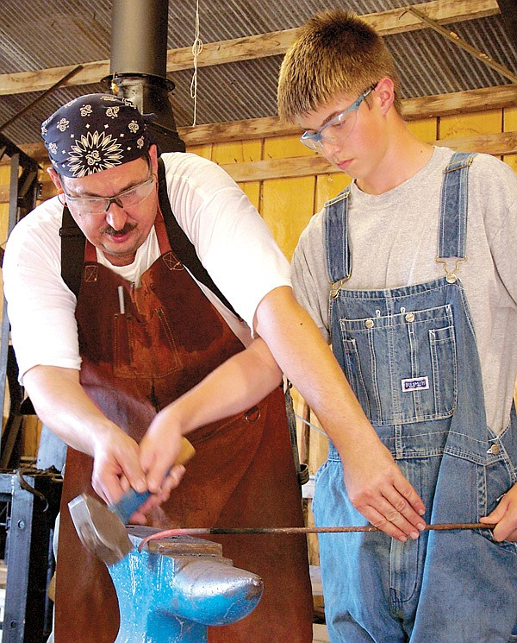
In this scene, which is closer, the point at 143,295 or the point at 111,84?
the point at 143,295

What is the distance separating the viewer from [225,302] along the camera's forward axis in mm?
2035

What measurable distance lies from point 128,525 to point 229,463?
56cm

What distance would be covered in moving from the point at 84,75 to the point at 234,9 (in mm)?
1262

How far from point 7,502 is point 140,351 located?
1.56 meters

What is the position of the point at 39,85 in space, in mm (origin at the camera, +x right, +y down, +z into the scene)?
(-1487, -1595, 5504)

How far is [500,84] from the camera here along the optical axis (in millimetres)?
4902

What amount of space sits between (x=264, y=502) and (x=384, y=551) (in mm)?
445

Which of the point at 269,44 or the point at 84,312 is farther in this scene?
the point at 269,44

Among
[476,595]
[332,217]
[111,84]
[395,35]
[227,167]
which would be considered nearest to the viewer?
[476,595]

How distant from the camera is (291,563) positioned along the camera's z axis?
202cm

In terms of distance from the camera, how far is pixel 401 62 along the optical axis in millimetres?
4797

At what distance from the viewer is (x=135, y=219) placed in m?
1.95

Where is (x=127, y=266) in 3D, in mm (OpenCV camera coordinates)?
(-332, -140, 2066)

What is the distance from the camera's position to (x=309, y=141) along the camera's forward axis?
1.94m

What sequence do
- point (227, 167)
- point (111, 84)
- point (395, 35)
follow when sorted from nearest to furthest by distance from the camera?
point (111, 84), point (395, 35), point (227, 167)

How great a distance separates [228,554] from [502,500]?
0.70 metres

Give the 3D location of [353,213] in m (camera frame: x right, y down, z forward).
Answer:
(0.23, -0.26, 1.94)

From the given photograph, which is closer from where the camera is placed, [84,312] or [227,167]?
[84,312]

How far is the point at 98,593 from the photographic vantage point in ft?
6.58

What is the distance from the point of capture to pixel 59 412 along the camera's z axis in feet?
5.98

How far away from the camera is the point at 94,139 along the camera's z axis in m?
1.86

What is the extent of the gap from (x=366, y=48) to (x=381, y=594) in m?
1.24
